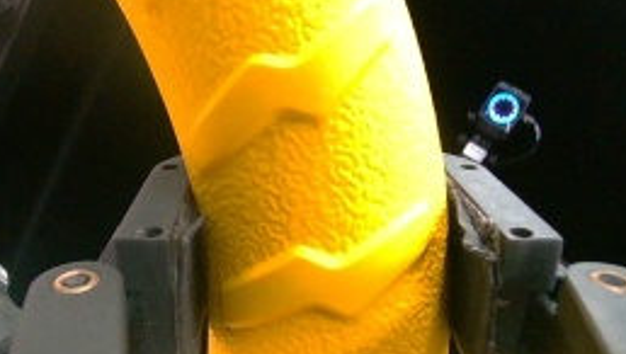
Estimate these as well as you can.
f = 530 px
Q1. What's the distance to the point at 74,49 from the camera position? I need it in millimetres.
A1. approx. 1324mm

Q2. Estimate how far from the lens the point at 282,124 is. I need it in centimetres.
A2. approx. 8.1cm

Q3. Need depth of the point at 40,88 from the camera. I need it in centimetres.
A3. approx. 135.6cm

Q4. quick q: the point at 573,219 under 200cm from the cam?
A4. yes

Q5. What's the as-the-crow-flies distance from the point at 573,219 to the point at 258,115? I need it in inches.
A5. approx. 42.4in

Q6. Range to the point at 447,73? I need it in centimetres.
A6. approx. 104.6cm

